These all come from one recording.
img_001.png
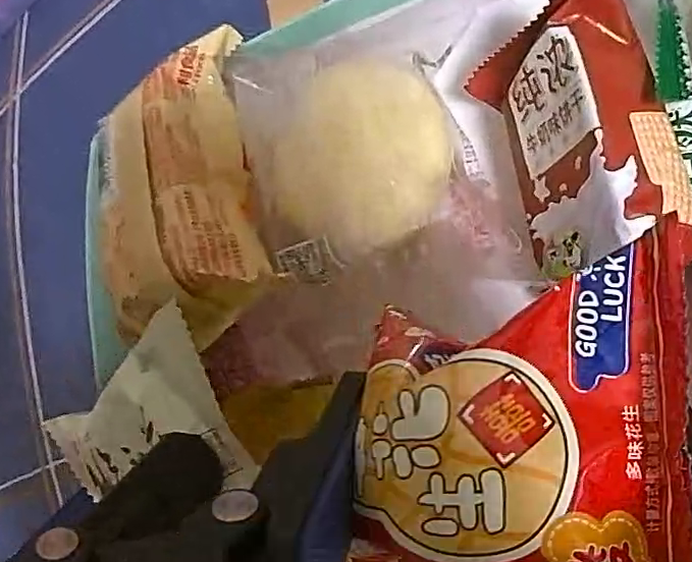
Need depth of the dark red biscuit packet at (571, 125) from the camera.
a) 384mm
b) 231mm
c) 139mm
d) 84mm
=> c
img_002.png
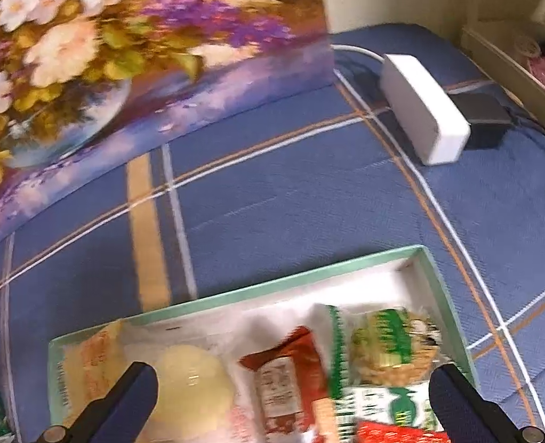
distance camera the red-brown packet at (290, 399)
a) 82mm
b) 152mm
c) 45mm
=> b
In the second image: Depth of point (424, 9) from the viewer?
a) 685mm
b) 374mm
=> b
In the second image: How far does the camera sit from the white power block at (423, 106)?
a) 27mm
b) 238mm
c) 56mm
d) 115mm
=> b
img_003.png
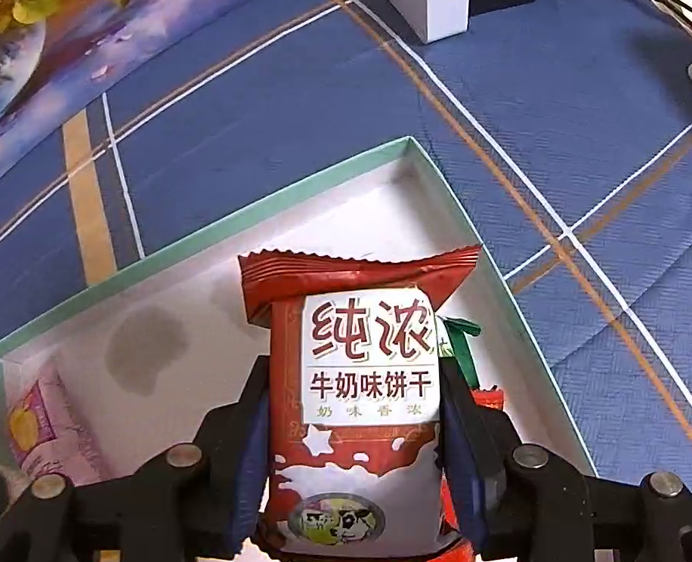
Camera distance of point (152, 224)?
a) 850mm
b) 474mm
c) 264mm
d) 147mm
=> c
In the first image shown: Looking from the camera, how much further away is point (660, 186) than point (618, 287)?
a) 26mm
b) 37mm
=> b
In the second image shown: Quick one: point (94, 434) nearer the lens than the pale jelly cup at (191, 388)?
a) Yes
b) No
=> a
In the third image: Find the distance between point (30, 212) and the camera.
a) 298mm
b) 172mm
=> a
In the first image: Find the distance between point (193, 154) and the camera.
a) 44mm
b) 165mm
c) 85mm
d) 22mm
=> b
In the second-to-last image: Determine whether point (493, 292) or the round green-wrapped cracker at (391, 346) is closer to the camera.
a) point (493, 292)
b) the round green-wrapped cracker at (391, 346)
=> b
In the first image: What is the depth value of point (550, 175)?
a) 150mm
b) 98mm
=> a
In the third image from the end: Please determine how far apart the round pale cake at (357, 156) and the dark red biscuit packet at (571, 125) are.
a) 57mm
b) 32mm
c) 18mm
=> a
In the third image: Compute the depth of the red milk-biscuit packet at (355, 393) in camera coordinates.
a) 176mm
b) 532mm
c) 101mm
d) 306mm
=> c
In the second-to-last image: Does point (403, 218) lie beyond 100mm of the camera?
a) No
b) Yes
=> b
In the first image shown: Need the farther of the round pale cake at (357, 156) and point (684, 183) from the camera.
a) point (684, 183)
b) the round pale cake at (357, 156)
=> b
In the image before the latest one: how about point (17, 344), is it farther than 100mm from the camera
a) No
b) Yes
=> b
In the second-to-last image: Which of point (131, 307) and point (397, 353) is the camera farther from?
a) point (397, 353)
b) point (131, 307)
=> b
